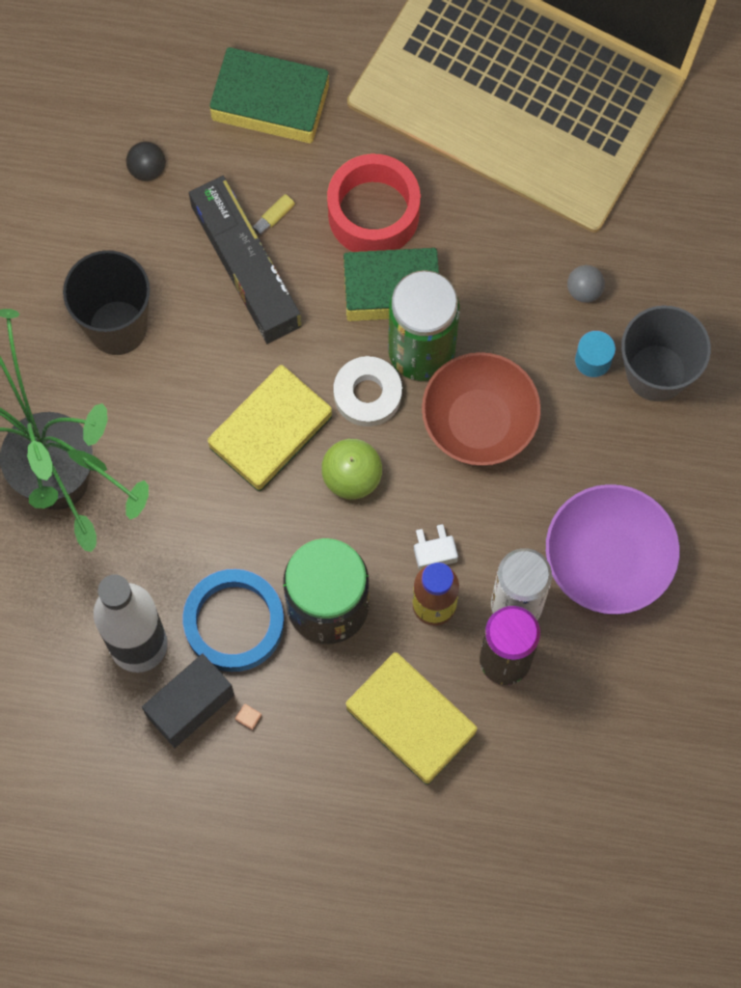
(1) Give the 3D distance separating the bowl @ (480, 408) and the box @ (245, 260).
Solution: roughly 0.29 m
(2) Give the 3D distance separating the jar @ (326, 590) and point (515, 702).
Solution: roughly 0.24 m
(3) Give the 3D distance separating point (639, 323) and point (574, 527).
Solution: roughly 0.22 m
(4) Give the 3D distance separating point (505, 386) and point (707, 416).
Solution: roughly 0.22 m
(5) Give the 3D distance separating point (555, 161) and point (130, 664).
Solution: roughly 0.71 m
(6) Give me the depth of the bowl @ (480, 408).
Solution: roughly 2.40 m
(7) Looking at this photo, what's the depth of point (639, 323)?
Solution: roughly 2.36 m
